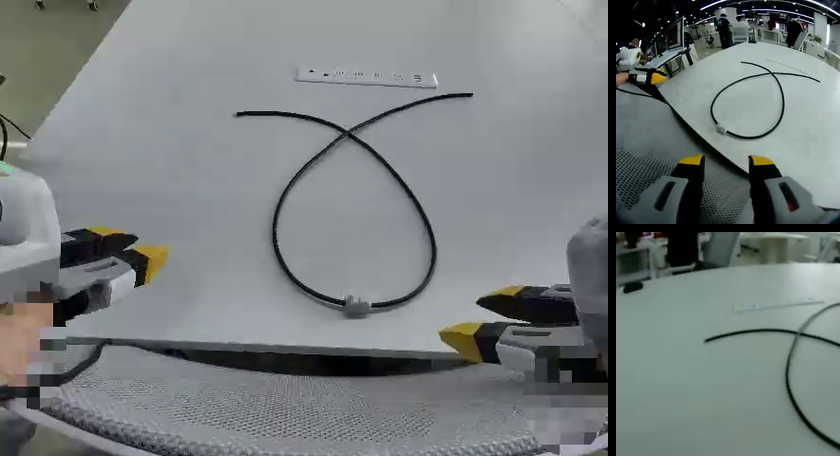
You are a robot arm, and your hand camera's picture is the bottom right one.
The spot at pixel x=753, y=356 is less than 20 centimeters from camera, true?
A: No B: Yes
A
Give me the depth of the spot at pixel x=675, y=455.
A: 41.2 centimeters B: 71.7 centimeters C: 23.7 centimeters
C
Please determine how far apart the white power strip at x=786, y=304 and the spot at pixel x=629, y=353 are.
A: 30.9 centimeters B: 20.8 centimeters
A
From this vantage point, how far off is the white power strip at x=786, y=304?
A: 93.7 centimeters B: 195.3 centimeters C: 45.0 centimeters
C
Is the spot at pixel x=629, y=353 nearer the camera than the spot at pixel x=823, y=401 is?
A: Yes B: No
B
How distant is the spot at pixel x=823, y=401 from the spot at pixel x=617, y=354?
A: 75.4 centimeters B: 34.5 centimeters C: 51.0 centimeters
B
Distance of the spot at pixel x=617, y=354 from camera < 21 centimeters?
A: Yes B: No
B
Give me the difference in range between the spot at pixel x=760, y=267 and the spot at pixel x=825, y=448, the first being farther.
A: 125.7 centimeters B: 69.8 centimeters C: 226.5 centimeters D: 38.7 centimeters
D
